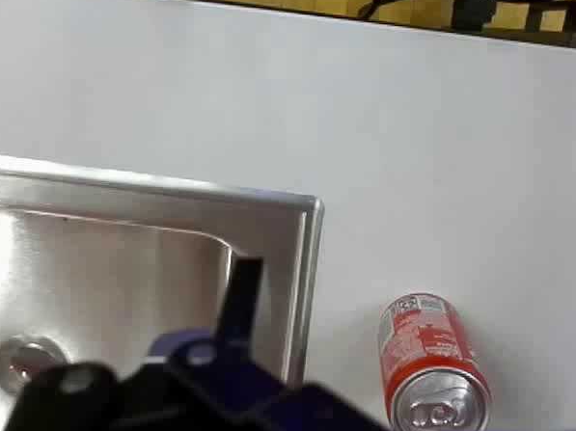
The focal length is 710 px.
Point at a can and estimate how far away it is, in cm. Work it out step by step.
Position in the image: (435, 385)
Edge pixels: (382, 376), (475, 357)
Span in the image = sqrt((475 - 382)^2 + (376 - 357)^2) = 95 px
Real span ≈ 5.0 cm
Distance from the camera = focal length * real span / span in the image = 710 * 5.0 / 95 = 37.4 cm
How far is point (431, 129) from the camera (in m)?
0.45
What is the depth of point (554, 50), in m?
0.44
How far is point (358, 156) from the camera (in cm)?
45.3
